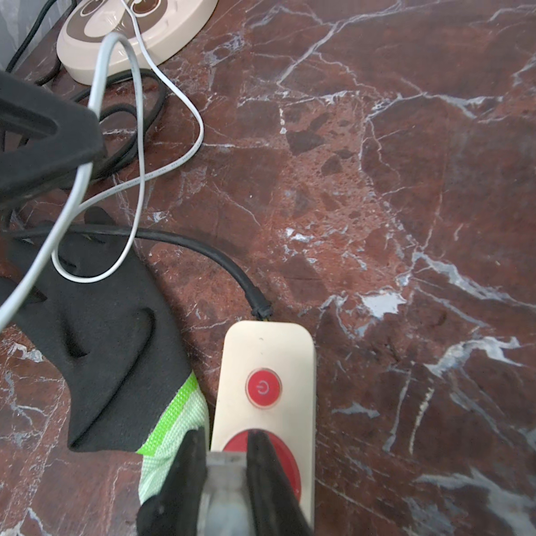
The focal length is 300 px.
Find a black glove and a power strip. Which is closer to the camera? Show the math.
Black glove: at (106, 334), depth ~ 20.2 cm
Power strip: at (264, 353), depth ~ 15.1 cm
Comparison: 15.1 < 20.2
Closer to the camera: power strip
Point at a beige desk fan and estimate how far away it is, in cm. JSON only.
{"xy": [129, 24], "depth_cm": 33.4}
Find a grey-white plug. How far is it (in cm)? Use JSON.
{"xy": [224, 483], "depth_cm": 7.2}
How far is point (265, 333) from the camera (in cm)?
15.4
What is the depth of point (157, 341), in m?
0.186
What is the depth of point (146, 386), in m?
0.178
